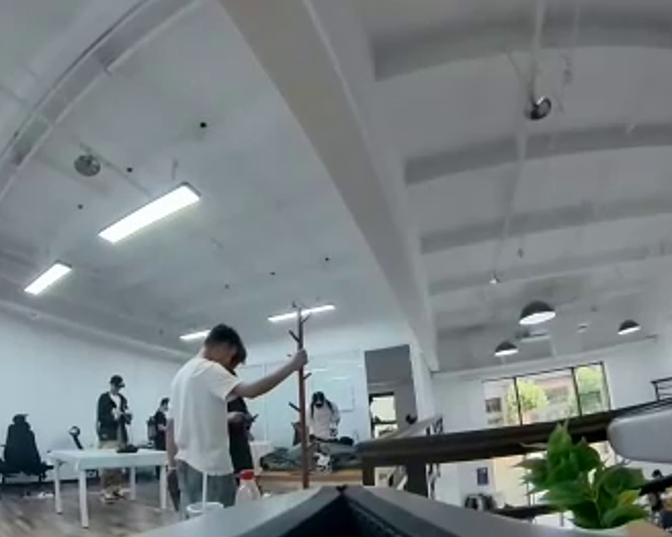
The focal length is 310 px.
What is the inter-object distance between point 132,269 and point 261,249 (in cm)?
238.1

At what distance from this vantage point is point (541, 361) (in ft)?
19.342

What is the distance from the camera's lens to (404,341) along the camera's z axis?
5.872 m

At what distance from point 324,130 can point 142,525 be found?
4.152 meters

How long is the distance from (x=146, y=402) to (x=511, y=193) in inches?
310.72

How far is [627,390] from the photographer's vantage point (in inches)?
198.01

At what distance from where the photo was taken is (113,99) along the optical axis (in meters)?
2.382

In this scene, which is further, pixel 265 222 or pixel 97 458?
pixel 265 222

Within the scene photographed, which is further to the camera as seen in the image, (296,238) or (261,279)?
(261,279)

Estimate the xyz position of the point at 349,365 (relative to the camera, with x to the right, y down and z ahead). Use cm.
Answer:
(26.0, 189.4, 584.7)

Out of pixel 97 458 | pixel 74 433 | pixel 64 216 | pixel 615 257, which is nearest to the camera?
pixel 97 458

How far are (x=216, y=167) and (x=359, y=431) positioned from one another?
15.947 ft

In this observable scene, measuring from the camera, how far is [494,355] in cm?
630.1

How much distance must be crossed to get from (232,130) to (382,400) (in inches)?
196.62

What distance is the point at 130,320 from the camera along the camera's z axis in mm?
5640

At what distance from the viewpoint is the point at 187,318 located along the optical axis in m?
6.745

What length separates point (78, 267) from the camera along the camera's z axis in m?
4.578

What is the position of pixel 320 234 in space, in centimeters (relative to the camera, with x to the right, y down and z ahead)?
(-23.2, -51.7, 477.3)

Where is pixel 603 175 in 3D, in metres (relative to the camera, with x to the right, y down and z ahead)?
(3.732, -1.515, 3.662)

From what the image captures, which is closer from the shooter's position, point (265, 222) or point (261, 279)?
point (265, 222)

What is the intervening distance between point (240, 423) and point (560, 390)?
6862 millimetres

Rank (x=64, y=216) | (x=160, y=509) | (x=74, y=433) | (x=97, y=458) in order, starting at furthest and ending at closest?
(x=74, y=433)
(x=64, y=216)
(x=160, y=509)
(x=97, y=458)

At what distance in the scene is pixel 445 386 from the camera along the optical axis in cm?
631.4
